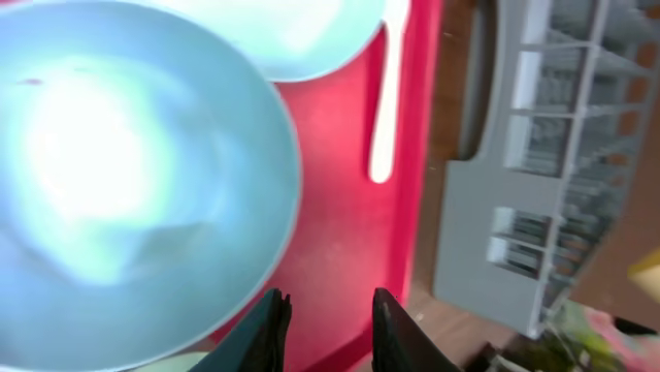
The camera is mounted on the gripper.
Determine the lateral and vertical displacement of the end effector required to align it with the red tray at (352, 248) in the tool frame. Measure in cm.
Right: 1.7 cm, down: 8.4 cm.
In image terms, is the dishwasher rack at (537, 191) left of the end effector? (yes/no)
No.
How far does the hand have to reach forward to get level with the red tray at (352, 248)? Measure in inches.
Around 5.5 in.
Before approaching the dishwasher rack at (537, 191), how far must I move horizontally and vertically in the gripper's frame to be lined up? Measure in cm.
Right: 17.9 cm, down: 5.7 cm.
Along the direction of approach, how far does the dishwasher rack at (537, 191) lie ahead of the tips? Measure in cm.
Around 18.5 cm.
